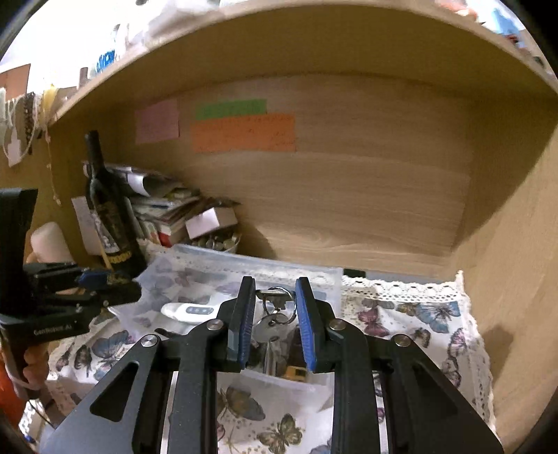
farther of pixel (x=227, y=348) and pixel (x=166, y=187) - pixel (x=166, y=187)
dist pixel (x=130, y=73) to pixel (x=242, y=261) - 32.9 cm
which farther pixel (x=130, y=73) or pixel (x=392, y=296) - pixel (x=392, y=296)
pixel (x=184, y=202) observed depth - 36.3 cm
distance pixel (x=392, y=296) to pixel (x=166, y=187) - 46.2 cm
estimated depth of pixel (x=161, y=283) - 33.5 cm
